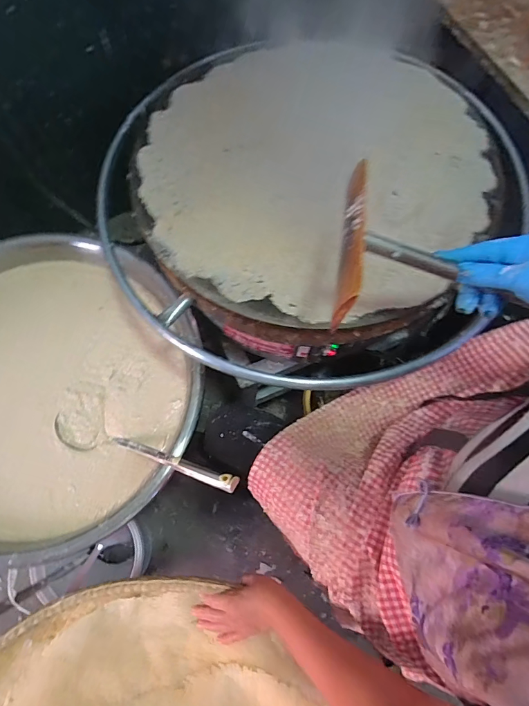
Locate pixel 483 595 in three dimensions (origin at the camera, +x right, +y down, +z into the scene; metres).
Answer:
(0.135, 0.151, 0.235)

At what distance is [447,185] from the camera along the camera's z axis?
0.649 m

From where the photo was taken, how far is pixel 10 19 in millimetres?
808

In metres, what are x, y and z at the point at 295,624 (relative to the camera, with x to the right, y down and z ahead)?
(0.038, 0.336, 0.450)

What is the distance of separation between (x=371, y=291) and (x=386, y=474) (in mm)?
257

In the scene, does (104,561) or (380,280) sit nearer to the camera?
(380,280)

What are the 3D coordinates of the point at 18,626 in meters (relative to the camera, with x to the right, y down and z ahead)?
(-0.349, 0.388, 0.486)

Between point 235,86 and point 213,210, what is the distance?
26.6cm

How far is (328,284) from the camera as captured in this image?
0.574 meters

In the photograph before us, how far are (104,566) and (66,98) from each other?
3.721 ft

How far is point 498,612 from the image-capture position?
0.216 meters

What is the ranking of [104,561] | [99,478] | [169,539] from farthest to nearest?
[169,539], [104,561], [99,478]

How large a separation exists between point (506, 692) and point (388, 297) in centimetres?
46.5

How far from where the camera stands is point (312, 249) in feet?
1.950

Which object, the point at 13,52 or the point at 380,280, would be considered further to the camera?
the point at 13,52

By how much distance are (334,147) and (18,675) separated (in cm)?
95.3

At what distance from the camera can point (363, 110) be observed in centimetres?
76.1

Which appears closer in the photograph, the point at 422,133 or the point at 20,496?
the point at 20,496

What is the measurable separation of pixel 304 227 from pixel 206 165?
0.203m

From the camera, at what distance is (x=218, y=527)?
0.947 metres

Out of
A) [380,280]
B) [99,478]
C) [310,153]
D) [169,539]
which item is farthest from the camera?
[169,539]

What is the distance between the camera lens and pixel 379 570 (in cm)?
43.8

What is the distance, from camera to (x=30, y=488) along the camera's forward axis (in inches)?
24.66
